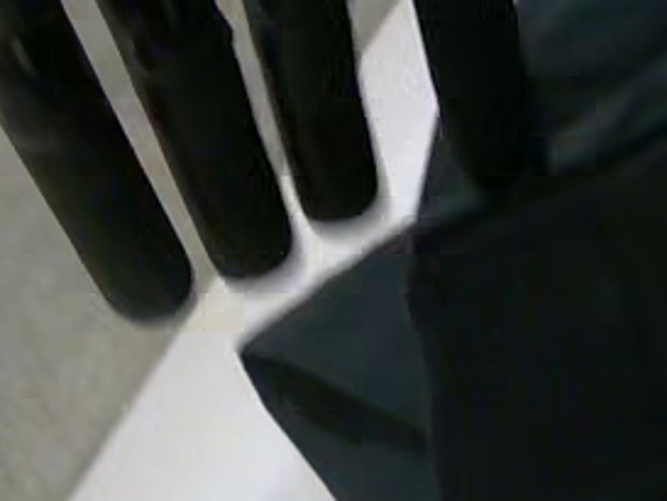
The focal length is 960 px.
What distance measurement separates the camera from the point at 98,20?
22.68 inches

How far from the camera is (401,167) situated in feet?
1.675

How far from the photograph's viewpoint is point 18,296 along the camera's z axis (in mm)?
547

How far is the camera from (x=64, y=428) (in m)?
0.551
